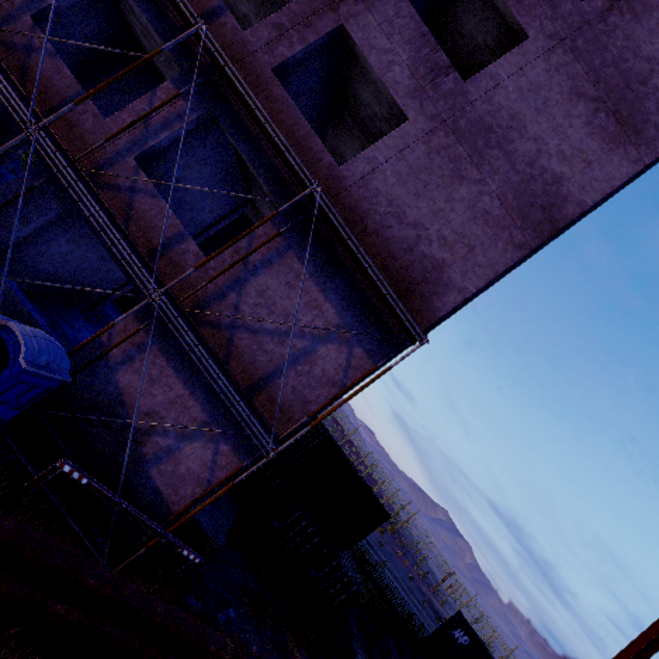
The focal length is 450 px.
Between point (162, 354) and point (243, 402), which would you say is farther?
point (162, 354)

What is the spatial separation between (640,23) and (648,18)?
0.91 ft

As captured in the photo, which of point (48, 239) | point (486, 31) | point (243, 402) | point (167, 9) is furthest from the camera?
point (486, 31)

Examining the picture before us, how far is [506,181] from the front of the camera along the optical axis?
11.8 meters

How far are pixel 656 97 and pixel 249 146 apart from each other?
11.0 metres

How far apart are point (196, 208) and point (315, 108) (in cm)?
547

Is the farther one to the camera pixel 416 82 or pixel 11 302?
pixel 416 82

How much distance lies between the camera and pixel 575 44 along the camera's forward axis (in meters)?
12.3

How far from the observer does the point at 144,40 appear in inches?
658

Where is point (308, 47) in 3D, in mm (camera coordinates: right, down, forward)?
(-512, -7048, 11713)

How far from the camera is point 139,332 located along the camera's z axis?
10776mm

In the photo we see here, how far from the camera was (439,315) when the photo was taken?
11418 mm

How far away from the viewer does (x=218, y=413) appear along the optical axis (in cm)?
1078

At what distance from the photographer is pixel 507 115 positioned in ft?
39.2

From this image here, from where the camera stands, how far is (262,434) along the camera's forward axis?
9237 millimetres

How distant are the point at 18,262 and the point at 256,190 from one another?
7405 millimetres

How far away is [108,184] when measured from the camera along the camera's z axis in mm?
10964

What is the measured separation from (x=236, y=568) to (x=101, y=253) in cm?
1154

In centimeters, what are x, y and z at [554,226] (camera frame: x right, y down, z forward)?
(591, -266, 1185)

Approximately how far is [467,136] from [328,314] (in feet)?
19.2

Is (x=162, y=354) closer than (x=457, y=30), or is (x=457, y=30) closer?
(x=162, y=354)

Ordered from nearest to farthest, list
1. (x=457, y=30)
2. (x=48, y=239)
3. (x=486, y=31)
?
1. (x=48, y=239)
2. (x=486, y=31)
3. (x=457, y=30)

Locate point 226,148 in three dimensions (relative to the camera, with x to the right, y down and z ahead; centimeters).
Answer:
(-317, -559, 1437)
